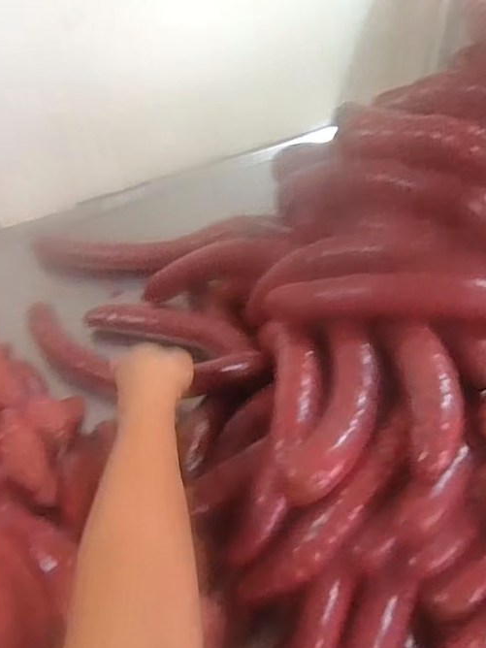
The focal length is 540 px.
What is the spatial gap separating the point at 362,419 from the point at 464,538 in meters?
0.111

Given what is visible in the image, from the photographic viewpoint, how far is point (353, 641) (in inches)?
13.53

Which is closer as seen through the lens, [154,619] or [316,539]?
[154,619]

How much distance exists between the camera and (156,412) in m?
0.382

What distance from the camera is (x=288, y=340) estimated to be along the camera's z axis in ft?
1.598

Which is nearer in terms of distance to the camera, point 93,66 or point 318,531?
point 318,531

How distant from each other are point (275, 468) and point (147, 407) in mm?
102

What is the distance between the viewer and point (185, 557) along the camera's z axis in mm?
301

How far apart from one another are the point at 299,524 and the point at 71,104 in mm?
2462

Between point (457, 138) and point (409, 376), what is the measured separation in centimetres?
22.5

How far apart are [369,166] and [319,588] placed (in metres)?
0.370

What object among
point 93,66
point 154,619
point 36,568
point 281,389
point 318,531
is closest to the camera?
point 154,619

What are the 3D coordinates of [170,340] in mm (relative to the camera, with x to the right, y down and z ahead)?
(-86, 25, 634)

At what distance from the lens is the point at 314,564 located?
36.8cm

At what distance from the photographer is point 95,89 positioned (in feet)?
8.338

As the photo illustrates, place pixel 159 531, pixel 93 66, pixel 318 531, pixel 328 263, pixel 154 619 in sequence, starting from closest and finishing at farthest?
pixel 154 619, pixel 159 531, pixel 318 531, pixel 328 263, pixel 93 66

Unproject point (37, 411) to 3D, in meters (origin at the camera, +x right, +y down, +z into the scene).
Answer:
(-0.200, 0.088, 0.514)

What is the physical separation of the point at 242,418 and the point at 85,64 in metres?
2.378

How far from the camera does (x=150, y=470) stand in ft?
1.083

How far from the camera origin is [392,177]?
1.688 feet

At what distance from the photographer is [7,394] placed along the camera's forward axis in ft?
1.889

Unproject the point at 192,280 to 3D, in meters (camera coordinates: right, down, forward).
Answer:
(-0.062, -0.046, 0.676)

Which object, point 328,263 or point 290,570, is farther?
point 328,263
